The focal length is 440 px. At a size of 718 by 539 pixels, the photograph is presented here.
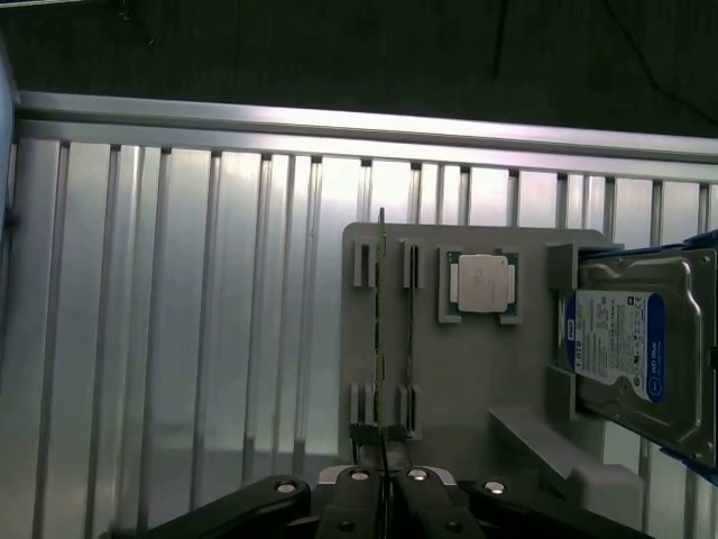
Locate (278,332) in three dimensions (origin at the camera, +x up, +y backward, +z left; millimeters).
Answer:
(-46, -346, 62)

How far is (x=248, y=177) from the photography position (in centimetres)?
34.9

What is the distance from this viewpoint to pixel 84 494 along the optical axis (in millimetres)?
339

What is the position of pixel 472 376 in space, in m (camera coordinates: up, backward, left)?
(-0.079, -0.341, -0.089)

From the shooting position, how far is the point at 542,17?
1.24 m

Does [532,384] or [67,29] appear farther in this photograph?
[67,29]

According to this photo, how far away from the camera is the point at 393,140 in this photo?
0.36 meters

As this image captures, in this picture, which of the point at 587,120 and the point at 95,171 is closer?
the point at 95,171

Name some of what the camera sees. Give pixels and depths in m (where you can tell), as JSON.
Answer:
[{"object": "ram", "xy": [380, 327]}, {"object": "grey holder", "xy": [472, 383], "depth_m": 0.341}]

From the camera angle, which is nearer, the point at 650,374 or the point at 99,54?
the point at 650,374

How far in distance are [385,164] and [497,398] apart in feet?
0.67

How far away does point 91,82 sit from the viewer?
3.858 ft

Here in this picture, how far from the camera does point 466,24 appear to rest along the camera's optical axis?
4.028 feet

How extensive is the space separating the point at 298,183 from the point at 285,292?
8.7 centimetres

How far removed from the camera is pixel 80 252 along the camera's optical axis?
1.124 ft

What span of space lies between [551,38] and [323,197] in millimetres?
1220

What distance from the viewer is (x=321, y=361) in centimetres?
34.5

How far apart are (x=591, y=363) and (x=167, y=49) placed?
1.30 meters
